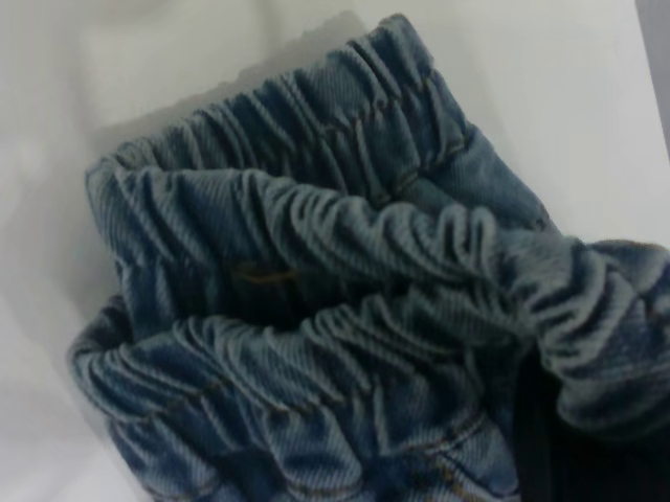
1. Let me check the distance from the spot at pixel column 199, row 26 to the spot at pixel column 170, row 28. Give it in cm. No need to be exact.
Just about 1 centimeter.
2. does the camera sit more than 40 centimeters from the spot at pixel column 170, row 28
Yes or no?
no
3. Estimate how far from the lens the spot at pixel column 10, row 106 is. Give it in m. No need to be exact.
Estimated at 0.21 meters.
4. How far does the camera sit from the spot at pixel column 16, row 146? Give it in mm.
I'd estimate 216 millimeters.
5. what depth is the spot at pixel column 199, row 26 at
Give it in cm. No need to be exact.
Around 25 centimeters.
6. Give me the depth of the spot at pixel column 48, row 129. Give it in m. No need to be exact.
That's 0.22 meters.
